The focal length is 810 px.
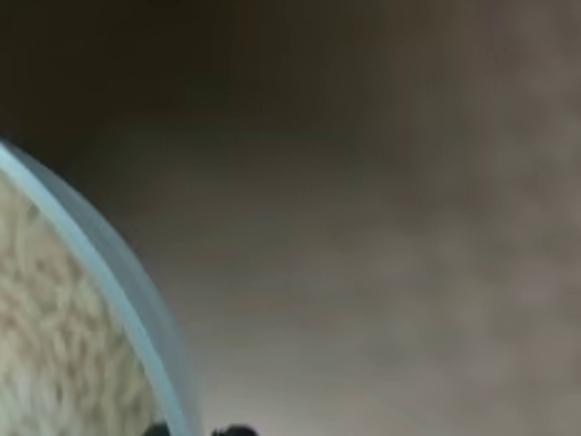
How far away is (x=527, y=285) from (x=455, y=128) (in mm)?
46

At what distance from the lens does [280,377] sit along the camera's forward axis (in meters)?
0.220

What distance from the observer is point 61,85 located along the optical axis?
0.706ft

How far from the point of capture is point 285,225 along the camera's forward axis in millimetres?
219

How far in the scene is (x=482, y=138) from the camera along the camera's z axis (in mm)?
223

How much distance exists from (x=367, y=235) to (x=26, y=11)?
0.366ft

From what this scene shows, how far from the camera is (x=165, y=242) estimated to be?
217 mm

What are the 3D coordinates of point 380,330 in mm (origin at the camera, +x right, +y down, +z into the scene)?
(23, 30, 221)

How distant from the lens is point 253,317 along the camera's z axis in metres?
0.219

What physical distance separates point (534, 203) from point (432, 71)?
0.044 m

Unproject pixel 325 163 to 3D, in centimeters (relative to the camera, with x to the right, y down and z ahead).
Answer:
(0.9, -1.5, 22.0)

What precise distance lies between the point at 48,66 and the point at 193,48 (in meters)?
0.040

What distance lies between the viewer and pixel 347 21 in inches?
8.67

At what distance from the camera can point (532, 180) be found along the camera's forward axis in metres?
0.223

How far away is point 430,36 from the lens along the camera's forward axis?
22.2 cm

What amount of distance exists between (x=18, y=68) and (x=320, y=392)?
0.120m

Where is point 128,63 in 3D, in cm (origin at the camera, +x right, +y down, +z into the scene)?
(-4.5, -4.2, 21.6)

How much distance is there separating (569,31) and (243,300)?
113mm
